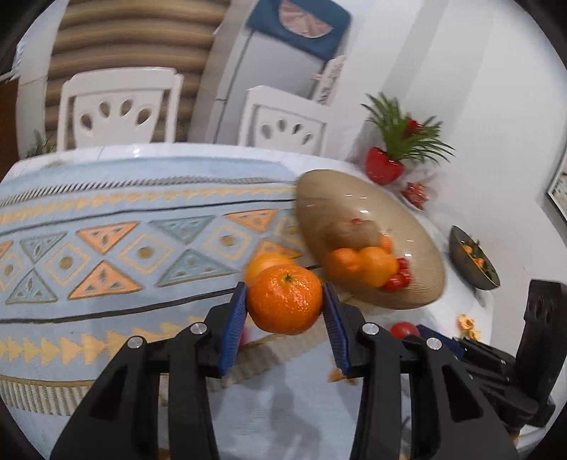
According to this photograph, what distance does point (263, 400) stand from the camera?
0.471 ft

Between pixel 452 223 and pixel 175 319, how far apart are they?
2.934 feet

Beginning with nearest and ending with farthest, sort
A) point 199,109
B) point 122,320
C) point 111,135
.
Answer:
point 122,320 → point 111,135 → point 199,109

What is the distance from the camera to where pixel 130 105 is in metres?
0.42

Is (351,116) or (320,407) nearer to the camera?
(320,407)

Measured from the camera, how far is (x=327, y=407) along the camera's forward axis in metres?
0.15

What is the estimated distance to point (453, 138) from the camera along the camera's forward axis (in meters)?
0.59

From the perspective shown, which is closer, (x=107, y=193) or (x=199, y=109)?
(x=107, y=193)

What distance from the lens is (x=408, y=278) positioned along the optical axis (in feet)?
0.95

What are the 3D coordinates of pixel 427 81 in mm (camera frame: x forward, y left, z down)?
(591, -599, -635)

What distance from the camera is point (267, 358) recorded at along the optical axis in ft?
0.58

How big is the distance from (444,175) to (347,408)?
846 mm

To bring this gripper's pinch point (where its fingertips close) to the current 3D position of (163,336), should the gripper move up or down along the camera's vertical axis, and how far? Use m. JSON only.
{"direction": "down", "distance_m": 0.054}

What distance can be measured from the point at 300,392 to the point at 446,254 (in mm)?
643

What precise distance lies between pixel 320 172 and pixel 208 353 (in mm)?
332

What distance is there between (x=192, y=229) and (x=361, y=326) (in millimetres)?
230

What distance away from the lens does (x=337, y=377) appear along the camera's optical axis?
18.0 centimetres

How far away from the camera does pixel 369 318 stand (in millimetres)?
250

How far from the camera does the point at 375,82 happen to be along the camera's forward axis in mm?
631

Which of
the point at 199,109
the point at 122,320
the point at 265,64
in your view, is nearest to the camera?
the point at 122,320

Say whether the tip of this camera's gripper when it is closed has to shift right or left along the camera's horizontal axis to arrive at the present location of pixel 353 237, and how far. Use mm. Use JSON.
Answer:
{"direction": "right", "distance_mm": 89}

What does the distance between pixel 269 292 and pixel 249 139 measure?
0.62 m

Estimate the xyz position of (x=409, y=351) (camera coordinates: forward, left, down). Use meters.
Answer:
(0.062, -0.046, 0.044)

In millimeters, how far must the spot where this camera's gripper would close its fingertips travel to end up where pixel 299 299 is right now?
26

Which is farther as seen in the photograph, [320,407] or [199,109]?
[199,109]

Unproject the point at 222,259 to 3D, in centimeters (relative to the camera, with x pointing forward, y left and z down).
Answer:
(24.1, 7.0, 2.9)

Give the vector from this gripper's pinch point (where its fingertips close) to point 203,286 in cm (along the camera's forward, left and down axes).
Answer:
(7.6, 8.1, 1.8)
